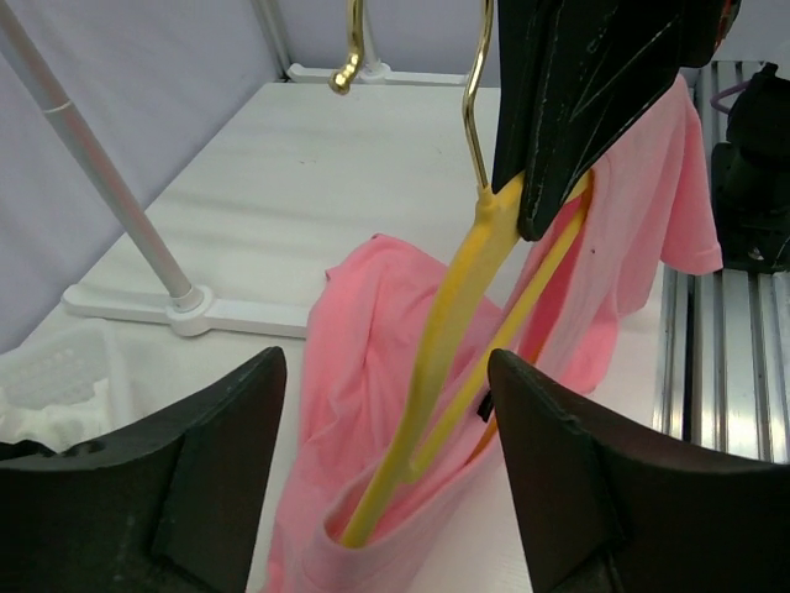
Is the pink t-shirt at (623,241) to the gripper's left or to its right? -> right
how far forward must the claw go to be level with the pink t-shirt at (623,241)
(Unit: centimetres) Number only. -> 11.9
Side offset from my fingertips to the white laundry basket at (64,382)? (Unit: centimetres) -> 31.3 to the left
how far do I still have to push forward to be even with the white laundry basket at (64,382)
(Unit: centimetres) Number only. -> 14.9
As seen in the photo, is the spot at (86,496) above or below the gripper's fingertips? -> below
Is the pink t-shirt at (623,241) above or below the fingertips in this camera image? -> above
